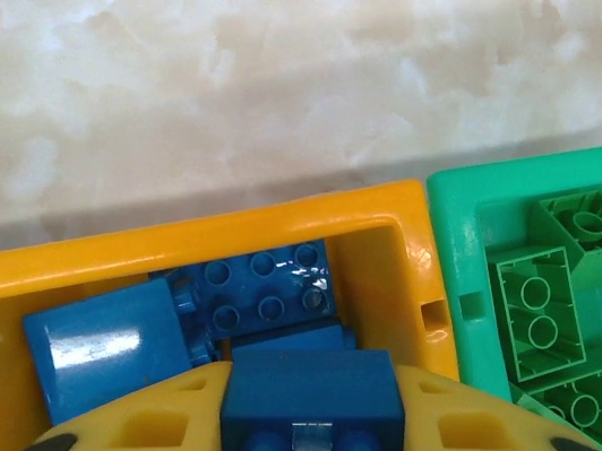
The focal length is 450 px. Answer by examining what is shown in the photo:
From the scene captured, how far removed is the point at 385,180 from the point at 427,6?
8.0 centimetres

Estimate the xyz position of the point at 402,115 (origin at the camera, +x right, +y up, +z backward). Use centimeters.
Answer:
(4.4, 4.7, -19.2)

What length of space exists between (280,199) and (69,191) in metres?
0.081

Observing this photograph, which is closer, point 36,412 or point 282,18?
point 36,412

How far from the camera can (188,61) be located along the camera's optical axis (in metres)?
0.179

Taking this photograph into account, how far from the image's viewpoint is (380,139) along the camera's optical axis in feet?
0.625

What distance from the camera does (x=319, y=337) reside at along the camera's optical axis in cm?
15.3

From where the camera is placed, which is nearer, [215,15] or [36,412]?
[36,412]

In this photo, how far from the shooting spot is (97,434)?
0.064 metres

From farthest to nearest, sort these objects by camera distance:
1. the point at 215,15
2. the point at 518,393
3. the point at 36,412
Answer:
1. the point at 215,15
2. the point at 518,393
3. the point at 36,412

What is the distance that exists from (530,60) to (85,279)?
20.4 cm

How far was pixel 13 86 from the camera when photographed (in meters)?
0.169

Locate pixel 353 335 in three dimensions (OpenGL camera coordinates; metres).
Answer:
(0.019, -0.039, -0.160)

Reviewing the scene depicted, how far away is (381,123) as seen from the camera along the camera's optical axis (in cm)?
19.1

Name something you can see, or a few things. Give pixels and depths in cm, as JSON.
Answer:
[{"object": "orange-yellow bin", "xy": [406, 249], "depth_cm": 11.0}, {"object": "blue brick", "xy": [314, 391], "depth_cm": 7.4}]

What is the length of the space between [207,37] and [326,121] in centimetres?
5.9

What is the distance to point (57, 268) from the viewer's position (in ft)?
0.319

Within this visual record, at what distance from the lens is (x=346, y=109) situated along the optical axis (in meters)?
0.188
